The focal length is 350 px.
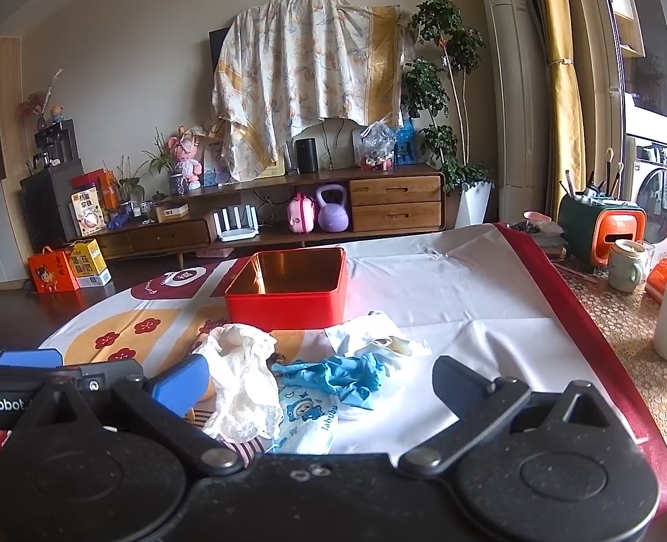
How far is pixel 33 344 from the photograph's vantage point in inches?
52.90

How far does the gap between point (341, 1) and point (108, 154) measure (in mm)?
1874

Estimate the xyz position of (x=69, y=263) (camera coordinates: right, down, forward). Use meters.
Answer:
(-1.808, -0.059, 1.863)

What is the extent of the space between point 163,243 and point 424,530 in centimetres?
218.2

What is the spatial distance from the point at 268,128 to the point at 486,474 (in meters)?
2.028

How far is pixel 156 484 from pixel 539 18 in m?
2.083

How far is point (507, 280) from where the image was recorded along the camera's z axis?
1.830ft

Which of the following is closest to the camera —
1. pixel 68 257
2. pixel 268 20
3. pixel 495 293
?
pixel 495 293

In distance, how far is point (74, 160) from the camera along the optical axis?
1946 millimetres

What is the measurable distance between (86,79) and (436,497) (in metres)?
2.883

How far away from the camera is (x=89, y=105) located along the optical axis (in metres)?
1.836

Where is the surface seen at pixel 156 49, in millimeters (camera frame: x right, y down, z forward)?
(-1150, -1471, 1709)

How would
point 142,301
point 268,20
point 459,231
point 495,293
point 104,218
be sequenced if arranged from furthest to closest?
point 104,218 > point 268,20 > point 459,231 > point 142,301 > point 495,293

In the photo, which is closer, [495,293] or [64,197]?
[495,293]

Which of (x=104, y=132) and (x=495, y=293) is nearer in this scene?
(x=495, y=293)

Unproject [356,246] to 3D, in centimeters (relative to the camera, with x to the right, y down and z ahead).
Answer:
(5.5, -5.9, 81.5)

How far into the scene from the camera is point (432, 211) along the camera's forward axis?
1.811 meters

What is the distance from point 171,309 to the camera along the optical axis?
0.607 meters

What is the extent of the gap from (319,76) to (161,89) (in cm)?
105.5

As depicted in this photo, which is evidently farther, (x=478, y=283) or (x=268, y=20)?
(x=268, y=20)

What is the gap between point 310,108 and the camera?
183.8 centimetres

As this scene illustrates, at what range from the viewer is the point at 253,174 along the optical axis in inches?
78.44

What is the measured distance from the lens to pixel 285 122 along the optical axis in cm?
183.7
